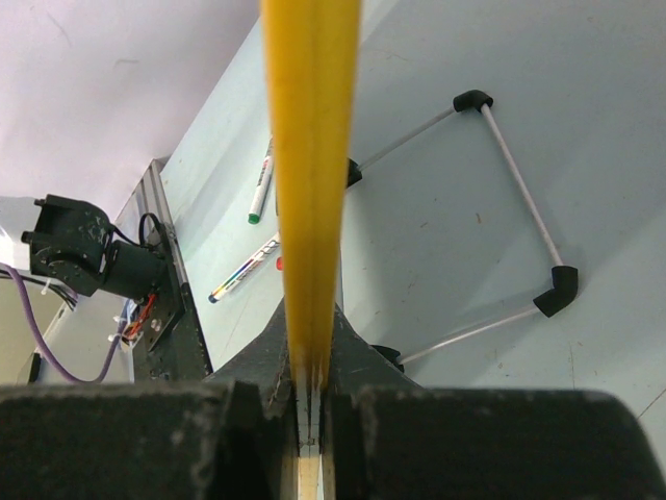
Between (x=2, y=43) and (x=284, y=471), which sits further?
(x=2, y=43)

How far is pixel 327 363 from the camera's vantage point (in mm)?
85

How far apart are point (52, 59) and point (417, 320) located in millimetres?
677

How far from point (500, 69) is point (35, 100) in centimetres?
68.1

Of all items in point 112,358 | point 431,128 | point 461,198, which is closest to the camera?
point 461,198

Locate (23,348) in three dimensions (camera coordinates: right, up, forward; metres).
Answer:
(-0.698, -0.222, 0.969)

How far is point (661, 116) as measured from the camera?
211 millimetres

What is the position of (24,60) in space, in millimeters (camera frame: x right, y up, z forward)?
(-448, 275, 626)

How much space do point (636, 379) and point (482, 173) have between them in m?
0.14

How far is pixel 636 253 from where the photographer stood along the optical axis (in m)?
0.20

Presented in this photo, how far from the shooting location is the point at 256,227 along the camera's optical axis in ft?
1.44

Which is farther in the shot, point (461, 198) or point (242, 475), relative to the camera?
point (461, 198)

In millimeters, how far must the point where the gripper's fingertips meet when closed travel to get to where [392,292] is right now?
144

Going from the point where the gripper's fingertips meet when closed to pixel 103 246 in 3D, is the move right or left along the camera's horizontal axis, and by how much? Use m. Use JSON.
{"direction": "left", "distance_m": 0.244}

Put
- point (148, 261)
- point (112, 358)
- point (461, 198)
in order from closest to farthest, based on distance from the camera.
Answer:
point (461, 198) < point (148, 261) < point (112, 358)

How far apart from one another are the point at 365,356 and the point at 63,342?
0.86 metres

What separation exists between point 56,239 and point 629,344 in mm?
477

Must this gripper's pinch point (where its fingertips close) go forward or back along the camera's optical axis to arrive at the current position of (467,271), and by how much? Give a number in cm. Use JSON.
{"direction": "forward", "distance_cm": 10.4}

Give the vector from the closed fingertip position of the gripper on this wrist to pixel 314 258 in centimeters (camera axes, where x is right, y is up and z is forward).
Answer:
(0.5, 1.6, -8.3)

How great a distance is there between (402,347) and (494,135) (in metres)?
0.14

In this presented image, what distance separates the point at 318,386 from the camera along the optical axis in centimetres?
7.3

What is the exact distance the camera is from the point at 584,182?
0.23m

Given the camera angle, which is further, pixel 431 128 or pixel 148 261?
pixel 148 261

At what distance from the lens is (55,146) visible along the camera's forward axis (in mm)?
706

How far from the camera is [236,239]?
45.7 cm

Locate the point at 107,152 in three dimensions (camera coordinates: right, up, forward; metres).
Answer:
(-0.385, 0.166, 0.745)

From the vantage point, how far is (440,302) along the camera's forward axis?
10.15 inches
